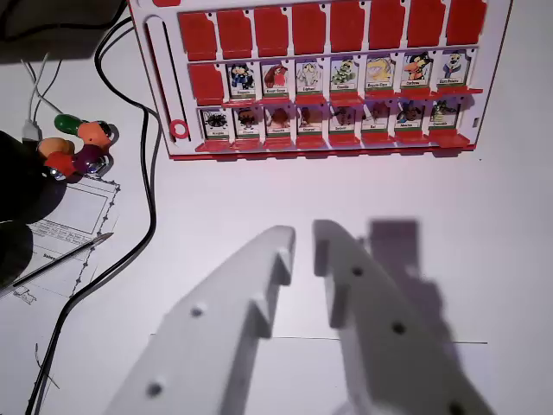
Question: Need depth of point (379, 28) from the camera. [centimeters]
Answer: 24.8 cm

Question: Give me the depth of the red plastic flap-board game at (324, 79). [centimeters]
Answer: 27.3 cm

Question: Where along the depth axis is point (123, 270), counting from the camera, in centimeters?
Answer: 29.9 cm

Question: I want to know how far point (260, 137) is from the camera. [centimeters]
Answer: 30.3 cm

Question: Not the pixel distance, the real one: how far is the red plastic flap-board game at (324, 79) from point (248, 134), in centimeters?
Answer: 9.1 cm

